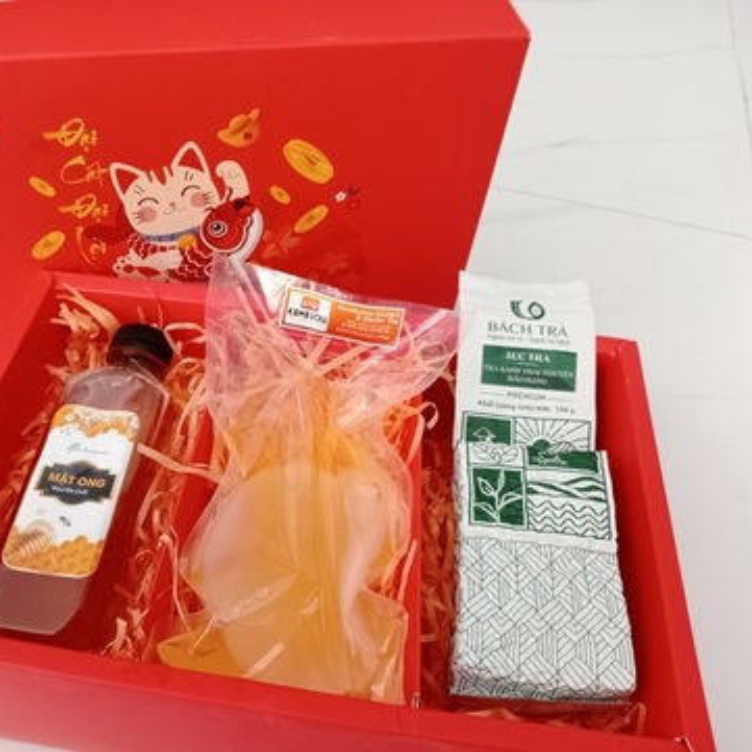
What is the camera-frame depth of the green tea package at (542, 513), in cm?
37.3
